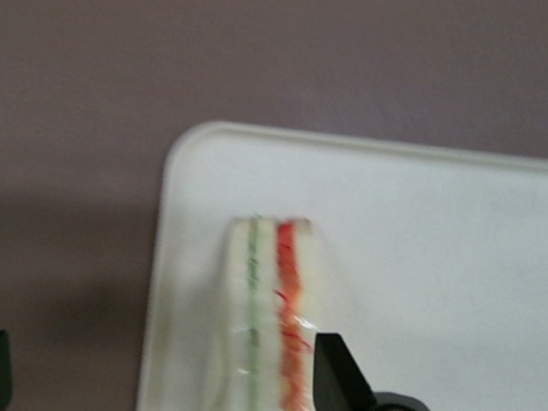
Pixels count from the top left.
1. Before grasping, in my camera's picture, do I need to go up or down to point straight at the sandwich @ 266,373?
(a) down (b) up
a
2. Tell me which way, left or right, the TCP should go for the sandwich @ 266,373.
(a) right (b) left
a
3. What is the remaining forward travel for the fingers to reach the sandwich @ 266,373?
(a) 7.3 centimetres (b) 4.7 centimetres (c) 17.6 centimetres (d) 11.3 centimetres
d
